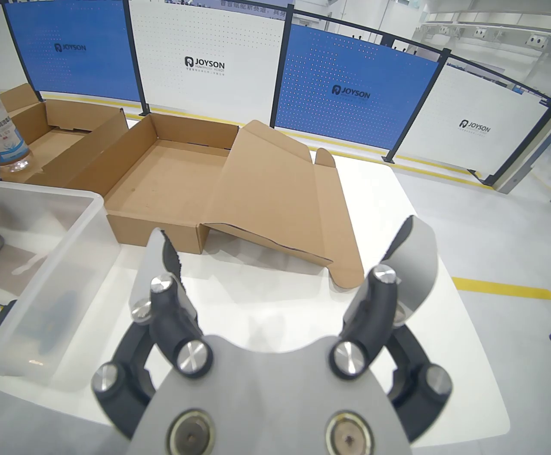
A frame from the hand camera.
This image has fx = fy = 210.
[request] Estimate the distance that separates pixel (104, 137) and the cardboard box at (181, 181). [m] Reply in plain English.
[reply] A string stretched from pixel (104, 137) to the cardboard box at (181, 181) would measure 0.199 metres.
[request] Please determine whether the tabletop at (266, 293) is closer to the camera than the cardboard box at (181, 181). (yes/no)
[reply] Yes.
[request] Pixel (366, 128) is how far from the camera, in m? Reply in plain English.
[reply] Pixel (366, 128) has a depth from the camera of 2.300 metres.
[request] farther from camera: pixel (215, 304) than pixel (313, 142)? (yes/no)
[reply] No.
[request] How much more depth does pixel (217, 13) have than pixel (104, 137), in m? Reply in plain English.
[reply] How much farther pixel (217, 13) is than pixel (104, 137) from the camera: 1.280 metres.
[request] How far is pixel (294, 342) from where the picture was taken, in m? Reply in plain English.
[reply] Measured from the camera, pixel (294, 342) is 0.253 metres away.
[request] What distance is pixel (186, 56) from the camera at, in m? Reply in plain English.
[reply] In camera coordinates, pixel (186, 56) has a depth of 1.953 metres.
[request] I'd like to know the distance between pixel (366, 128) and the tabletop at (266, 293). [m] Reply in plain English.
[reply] Taking depth into account, pixel (366, 128) and the tabletop at (266, 293) are 2.534 metres apart.
